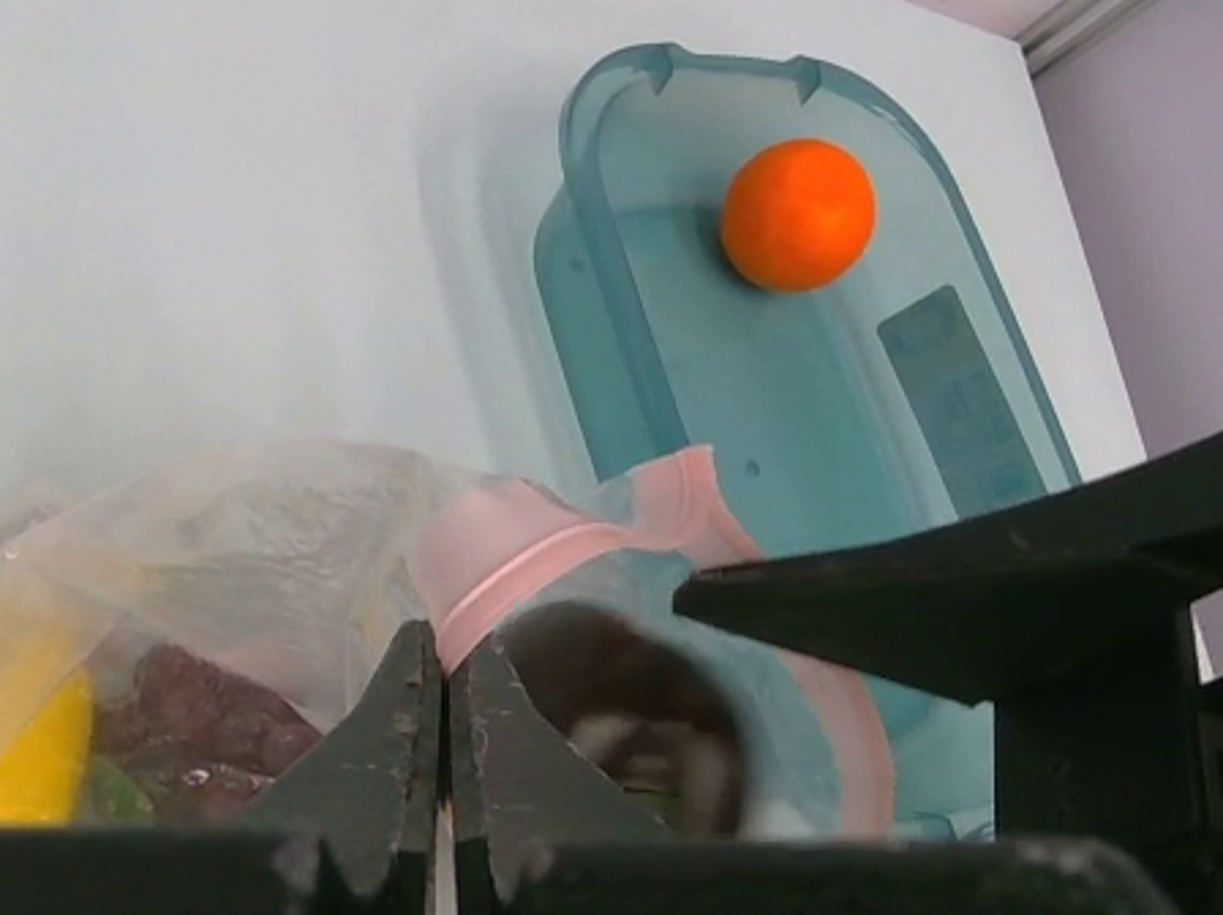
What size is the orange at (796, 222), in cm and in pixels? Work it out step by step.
True size ~ 7.5 cm
Edge pixels: (796, 140), (796, 290)
Size in pixels = 290 - 140 = 150 px
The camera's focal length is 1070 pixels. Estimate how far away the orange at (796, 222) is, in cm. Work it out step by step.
Distance = focal length * true size / size in pixels = 1070 * 7.5 / 150 = 53.5 cm
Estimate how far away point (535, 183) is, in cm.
53.5
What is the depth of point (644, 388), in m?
0.42
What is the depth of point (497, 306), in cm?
49.9
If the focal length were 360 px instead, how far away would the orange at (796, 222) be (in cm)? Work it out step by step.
Distance = focal length * true size / size in pixels = 360 * 7.5 / 150 = 18.0 cm
